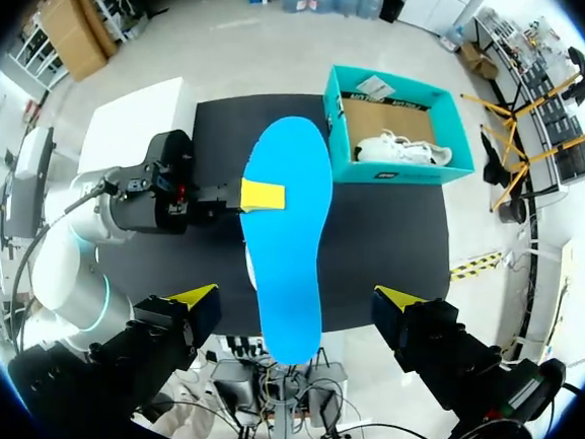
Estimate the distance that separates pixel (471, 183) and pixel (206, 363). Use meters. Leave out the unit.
2.64
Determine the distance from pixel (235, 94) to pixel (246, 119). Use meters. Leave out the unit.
1.11
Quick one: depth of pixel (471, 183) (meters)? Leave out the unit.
1.43
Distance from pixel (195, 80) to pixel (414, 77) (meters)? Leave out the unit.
2.06
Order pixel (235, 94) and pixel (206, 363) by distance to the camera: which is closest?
pixel (206, 363)
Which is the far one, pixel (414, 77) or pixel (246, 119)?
pixel (414, 77)
